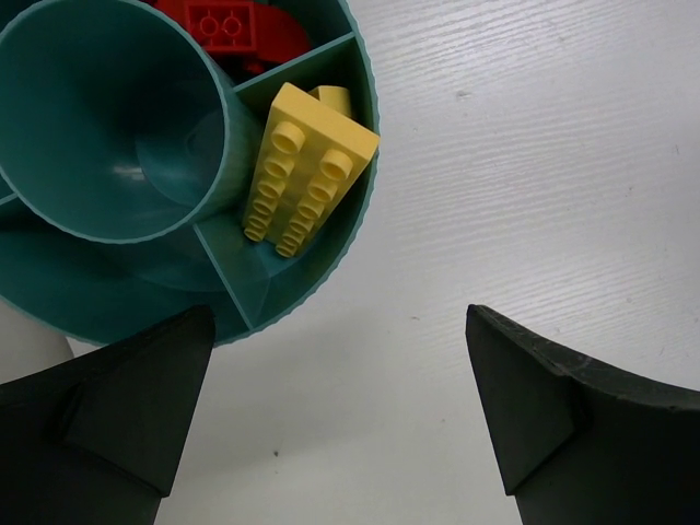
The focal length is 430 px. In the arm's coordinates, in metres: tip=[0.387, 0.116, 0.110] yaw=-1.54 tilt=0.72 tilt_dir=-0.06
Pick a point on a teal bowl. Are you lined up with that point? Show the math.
Teal bowl: pixel (93, 267)
Going straight down, the gripper lands at: (330, 268)
Error right in the picture ~ -0.105 m
Error up in the picture ~ 0.011 m
Picture right, in the arm's axes = (cos(yaw), sin(yaw)) = (cos(-1.54), sin(-1.54)) = (0.031, -1.000)
Picture up, in the arm's axes = (-sin(yaw), cos(yaw)) = (1.000, 0.031)
Move = error right * picture right + error up * picture up = -0.105 * (0.031, -1.000) + 0.011 * (1.000, 0.031) = (0.008, 0.105) m
Target = tip + move = (0.387, 0.116) + (0.008, 0.105) = (0.395, 0.221) m
Distance to move = sqrt(0.008**2 + 0.105**2) = 0.105 m
Lined up (within 0.02 m)? 0.105 >= 0.02, so no
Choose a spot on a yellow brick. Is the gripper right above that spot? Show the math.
Yellow brick: pixel (314, 152)
Going straight down, the gripper lands at: (330, 268)
Error right in the picture ~ -0.006 m
Error up in the picture ~ 0.054 m
Picture right, in the arm's axes = (cos(yaw), sin(yaw)) = (cos(-1.54), sin(-1.54)) = (0.031, -1.000)
Picture up, in the arm's axes = (-sin(yaw), cos(yaw)) = (1.000, 0.031)
Move = error right * picture right + error up * picture up = -0.006 * (0.031, -1.000) + 0.054 * (1.000, 0.031) = (0.054, 0.008) m
Target = tip + move = (0.387, 0.116) + (0.054, 0.008) = (0.441, 0.124) m
Distance to move = sqrt(0.054**2 + 0.008**2) = 0.055 m
Lined up (within 0.02 m)? 0.055 >= 0.02, so no
